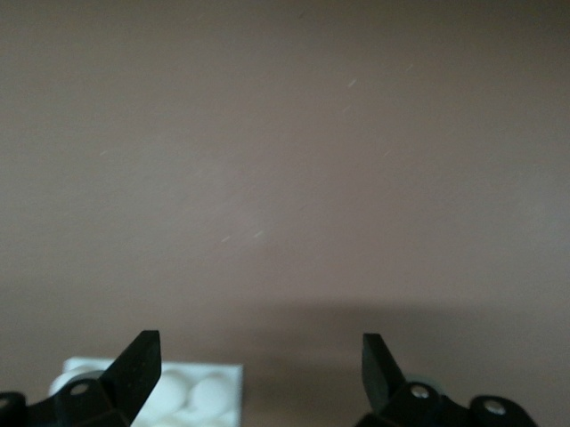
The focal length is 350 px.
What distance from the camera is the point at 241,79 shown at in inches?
11.26

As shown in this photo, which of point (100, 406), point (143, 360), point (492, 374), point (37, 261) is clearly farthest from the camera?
point (37, 261)

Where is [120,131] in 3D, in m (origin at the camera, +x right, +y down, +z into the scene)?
(-0.138, -0.069, 0.283)

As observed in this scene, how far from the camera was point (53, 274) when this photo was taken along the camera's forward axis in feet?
0.880

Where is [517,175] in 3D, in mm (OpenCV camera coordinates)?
(180, -31, 267)

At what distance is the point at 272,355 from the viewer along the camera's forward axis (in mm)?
255

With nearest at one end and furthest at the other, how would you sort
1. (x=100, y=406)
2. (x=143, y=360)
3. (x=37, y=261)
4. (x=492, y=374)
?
(x=100, y=406) → (x=143, y=360) → (x=492, y=374) → (x=37, y=261)

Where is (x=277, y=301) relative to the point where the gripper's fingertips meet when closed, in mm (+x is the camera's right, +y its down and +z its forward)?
(3, 5, 96)

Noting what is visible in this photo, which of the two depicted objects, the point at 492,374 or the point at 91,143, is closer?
the point at 492,374

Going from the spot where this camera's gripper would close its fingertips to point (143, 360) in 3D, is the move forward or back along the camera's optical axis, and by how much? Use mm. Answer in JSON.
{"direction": "back", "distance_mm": 31}

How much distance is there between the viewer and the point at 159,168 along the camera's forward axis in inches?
10.92

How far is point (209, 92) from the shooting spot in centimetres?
28.5

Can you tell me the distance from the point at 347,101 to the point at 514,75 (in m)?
0.138

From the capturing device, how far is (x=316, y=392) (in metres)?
0.250

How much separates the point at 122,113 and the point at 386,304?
26.2cm

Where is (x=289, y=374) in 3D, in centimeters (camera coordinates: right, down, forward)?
(0.1, 11.7, 25.2)

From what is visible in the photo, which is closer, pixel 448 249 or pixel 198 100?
pixel 448 249

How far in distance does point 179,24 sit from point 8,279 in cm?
25.2

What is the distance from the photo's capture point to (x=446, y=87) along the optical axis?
27.9cm

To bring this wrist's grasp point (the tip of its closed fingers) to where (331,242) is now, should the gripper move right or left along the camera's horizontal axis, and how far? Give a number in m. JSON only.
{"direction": "right", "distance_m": 0.045}

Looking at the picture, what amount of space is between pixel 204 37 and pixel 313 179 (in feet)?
0.509

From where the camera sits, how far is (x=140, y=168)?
0.278 meters

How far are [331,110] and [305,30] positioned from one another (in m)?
0.075

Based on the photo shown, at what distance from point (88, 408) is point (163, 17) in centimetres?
30.7

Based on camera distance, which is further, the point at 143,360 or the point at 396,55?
the point at 396,55

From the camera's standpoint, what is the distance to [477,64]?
0.281m

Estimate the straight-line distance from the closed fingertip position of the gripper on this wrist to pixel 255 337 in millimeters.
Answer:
100
